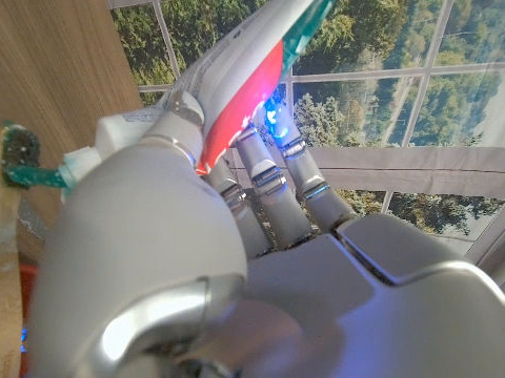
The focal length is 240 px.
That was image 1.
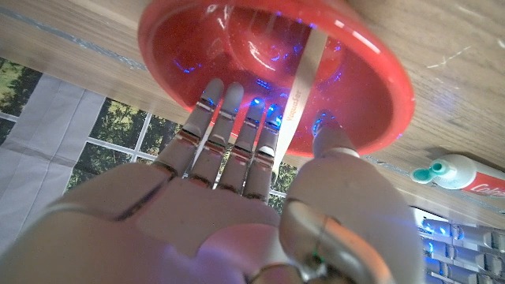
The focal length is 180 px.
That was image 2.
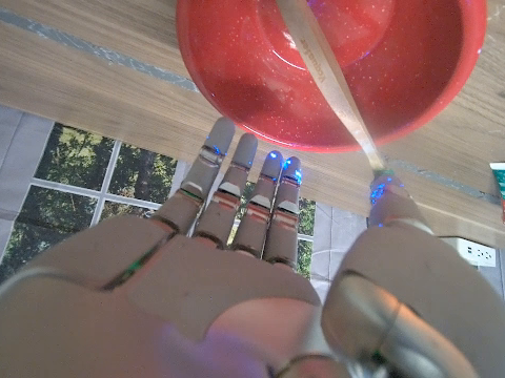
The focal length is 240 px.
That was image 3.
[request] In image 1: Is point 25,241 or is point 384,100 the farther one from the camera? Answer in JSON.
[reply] {"answer": "point 384,100"}
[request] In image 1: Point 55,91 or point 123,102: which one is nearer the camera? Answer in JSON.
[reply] {"answer": "point 55,91"}
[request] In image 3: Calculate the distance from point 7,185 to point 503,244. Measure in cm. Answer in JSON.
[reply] {"answer_cm": 106.7}
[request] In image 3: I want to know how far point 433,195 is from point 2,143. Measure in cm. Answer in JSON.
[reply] {"answer_cm": 76.6}
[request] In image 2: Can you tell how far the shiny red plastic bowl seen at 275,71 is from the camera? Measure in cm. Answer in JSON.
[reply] {"answer_cm": 16.4}
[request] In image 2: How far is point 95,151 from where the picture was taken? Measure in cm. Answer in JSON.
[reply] {"answer_cm": 44.5}
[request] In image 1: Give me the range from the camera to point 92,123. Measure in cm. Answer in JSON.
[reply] {"answer_cm": 36.7}
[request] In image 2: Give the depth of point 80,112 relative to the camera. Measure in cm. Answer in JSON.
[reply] {"answer_cm": 45.2}
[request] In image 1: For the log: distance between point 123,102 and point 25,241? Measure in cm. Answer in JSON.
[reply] {"answer_cm": 24.5}
